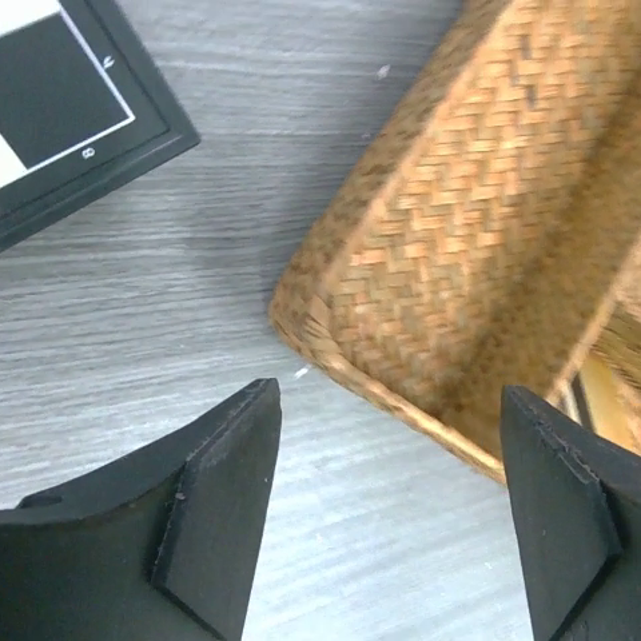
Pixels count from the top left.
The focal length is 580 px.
[request] How far to the left or right of where the gripper is pointing is the wicker tray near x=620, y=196? (Unit: centimetres)
[reply] 10.2 centimeters to the right
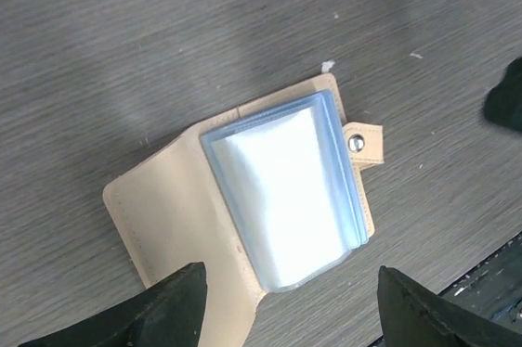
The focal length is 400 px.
[request] How far to the left or right of where the gripper is pointing is the card holder near x=167, y=205? (Unit: centimetres)
[reply] 5.8 centimeters to the left
